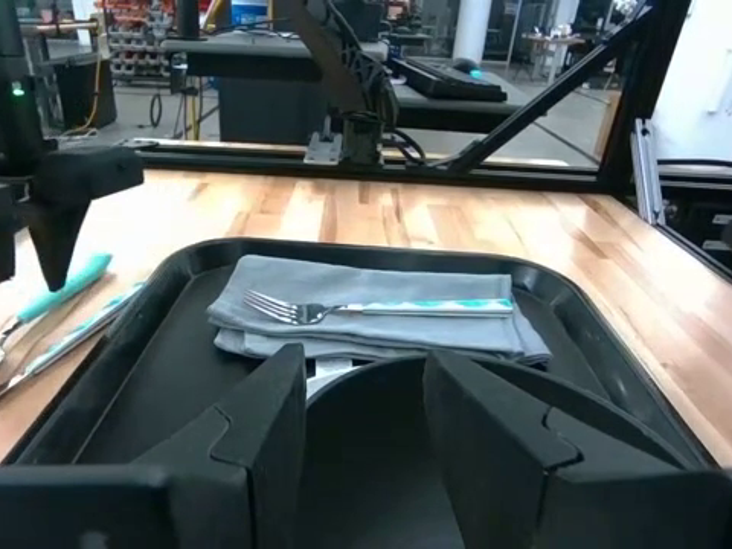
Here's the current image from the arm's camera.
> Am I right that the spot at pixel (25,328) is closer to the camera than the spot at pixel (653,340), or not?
yes
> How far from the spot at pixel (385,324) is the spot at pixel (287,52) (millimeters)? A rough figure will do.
818 mm
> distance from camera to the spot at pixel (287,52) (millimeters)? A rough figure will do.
1003 mm
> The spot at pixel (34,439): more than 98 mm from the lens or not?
yes
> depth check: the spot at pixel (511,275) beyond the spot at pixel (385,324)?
yes
